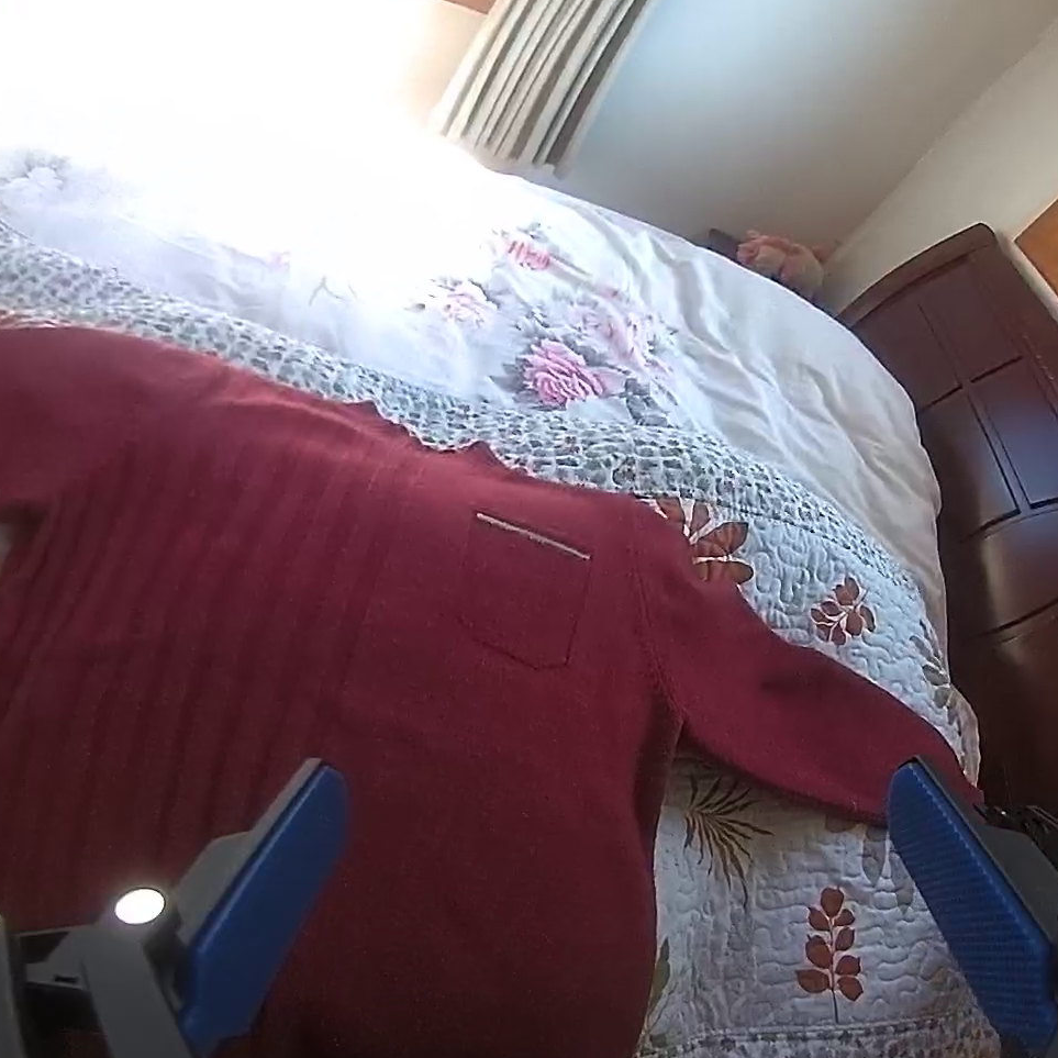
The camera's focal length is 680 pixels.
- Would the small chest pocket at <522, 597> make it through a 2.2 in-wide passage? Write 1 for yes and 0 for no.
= 0
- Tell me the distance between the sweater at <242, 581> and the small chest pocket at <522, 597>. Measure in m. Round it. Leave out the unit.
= 0.18
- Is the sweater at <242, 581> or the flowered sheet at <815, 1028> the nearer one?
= sweater
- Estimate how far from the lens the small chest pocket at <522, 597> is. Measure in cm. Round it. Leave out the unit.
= 43
